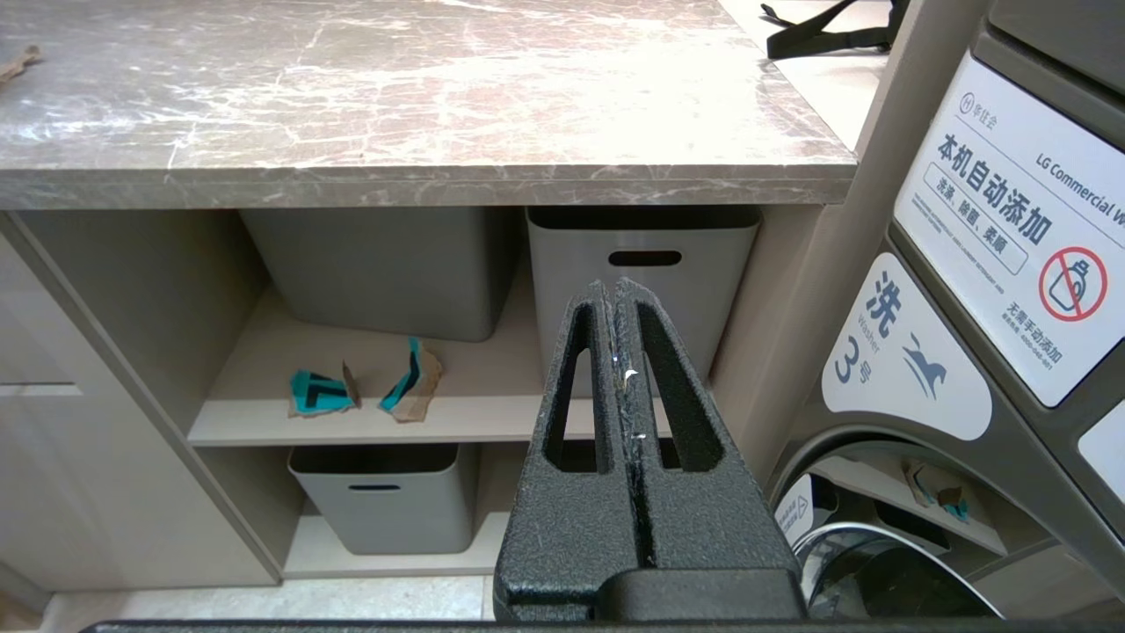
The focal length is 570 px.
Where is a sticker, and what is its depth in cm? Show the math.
Location: (1009, 205)
Edges: (969, 314), (1085, 131)
Apparent size = sqrt((1085 - 969)^2 + (314 - 131)^2) = 217 px
Actual size ≈ 10.4 cm
Depth = focal length * actual size / apparent size = 570 * 10.4 / 217 = 27.3 cm
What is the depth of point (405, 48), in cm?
63.2
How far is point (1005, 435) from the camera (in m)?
0.293
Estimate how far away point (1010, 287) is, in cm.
28.6
